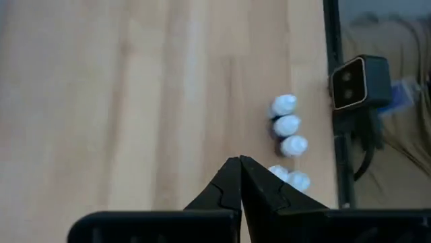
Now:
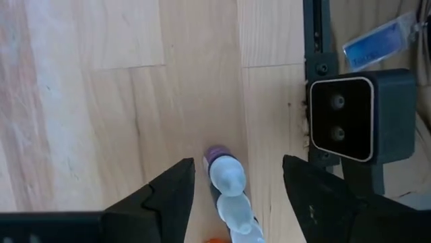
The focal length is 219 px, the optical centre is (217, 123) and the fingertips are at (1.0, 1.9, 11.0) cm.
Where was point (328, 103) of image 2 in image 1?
[342, 78]
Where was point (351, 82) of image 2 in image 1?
[353, 62]
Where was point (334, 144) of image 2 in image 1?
[346, 102]
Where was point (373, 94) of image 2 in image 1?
[363, 64]
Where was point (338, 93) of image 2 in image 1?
[347, 71]
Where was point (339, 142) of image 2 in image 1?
[348, 99]
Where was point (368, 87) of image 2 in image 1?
[361, 62]
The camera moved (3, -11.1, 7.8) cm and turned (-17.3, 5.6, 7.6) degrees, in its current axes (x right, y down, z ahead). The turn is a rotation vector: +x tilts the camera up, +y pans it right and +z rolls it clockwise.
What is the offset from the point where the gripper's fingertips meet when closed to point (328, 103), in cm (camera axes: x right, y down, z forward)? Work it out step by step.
Match in image 1: (342, 78)
Lens distortion: small
Corrected for the turn = (342, 78) rotated by (17.3, -5.6, -7.6) degrees = (317, -10)
Parallax in y = -10 − 103 = -113 px
Pixels from centre = -10 − 123 = -133 px
Depth = (focal length × move down − pixels from centre × move ahead) / parallax = (219 × (-11.1) − (-133) × 7.8) / (-113) = (-2430.9 − (-1037.4)) / (-113) = -1393.5 / (-113) = 12.3 cm
Right of the camera = (x − centre x) × depth / focal length = (328 − 217) × 12.3 / 219 = 6.2 cm
Down from the camera = (y − centre y) × depth / focal length = (103 − 123) × 12.3 / 219 = -1.1 cm
From the fingertips = (right, down, depth) − fingertips = (6.2, -1.1, 12.3) − (1.0, 1.9, 11.0) = (5.2, -3.0, 1.3) cm
Between the fingers? no
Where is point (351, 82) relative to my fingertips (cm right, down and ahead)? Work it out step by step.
Match in image 1: (353, 62)
Lens distortion: small
Corrected for the turn = (353, 62) rotated by (17.3, -5.6, -7.6) degrees = (328, -31)
Parallax in y = -31 − 82 = -113 px
Pixels from centre = -31 − 123 = -154 px
Depth = (focal length × move down − pixels from centre × move ahead) / parallax = (219 × (-11.1) − (-154) × 7.8) / (-113) = (-2430.9 − (-1201.2)) / (-113) = -1229.7 / (-113) = 10.9 cm
Right of the camera = (x − centre x) × depth / focal length = (351 − 217) × 10.9 / 219 = 6.7 cm
Down from the camera = (y − centre y) × depth / focal length = (82 − 123) × 10.9 / 219 = -2.0 cm
From the fingertips = (right, down, depth) − fingertips = (6.7, -2.0, 10.9) − (1.0, 1.9, 11.0) = (5.7, -3.9, -0.1) cm
Between the fingers? no
